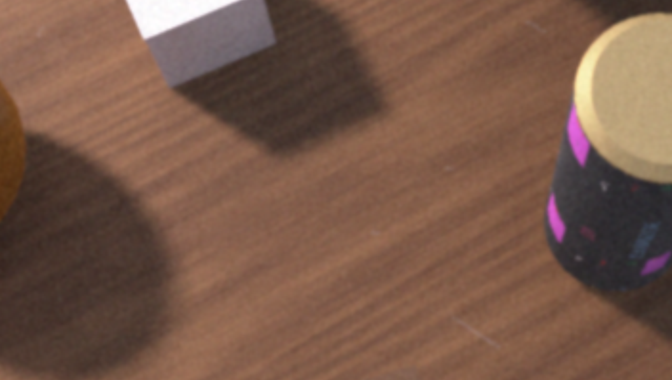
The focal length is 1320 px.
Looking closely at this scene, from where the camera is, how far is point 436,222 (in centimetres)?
50.4

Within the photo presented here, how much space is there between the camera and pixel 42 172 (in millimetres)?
523

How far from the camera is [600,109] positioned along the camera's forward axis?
14.60 inches

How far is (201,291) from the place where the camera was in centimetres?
50.2

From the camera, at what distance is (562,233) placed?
1.510 feet

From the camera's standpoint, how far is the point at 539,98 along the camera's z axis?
1.695 ft
